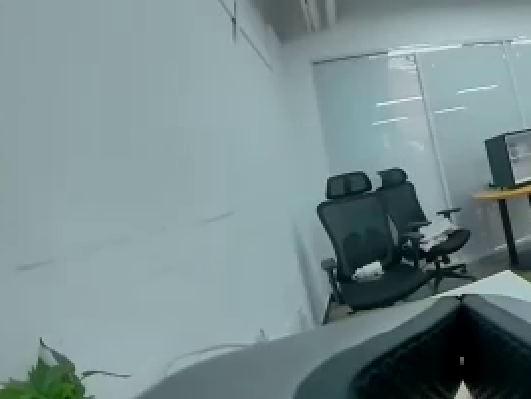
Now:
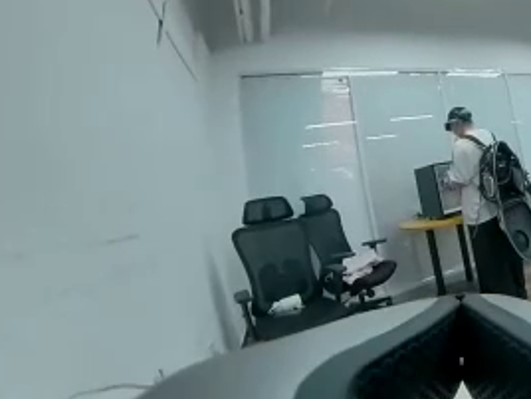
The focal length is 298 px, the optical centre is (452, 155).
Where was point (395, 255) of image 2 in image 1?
[468, 223]
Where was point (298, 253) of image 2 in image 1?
[377, 223]
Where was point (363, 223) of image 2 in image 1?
[437, 194]
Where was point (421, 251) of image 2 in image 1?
[493, 219]
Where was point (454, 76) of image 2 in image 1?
[520, 44]
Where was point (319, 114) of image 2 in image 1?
[389, 91]
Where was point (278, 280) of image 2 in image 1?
[360, 249]
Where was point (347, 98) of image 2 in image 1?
[415, 74]
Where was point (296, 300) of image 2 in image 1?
[377, 267]
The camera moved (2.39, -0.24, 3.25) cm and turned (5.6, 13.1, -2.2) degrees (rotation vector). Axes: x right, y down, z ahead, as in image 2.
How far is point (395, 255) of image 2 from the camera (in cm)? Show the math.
In image 1: (468, 223)
Lens distortion: small
With the camera's turn undone = (468, 223) rotated by (-5.6, -13.1, 2.2) degrees = (395, 255)
Parallax in x = 395 - 395 = 0 px, too small to triangulate
Estimated depth ~ 299.3 cm
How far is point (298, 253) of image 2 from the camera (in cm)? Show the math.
In image 1: (377, 223)
Lens distortion: too large to triangulate
Estimated depth ~ 188.6 cm
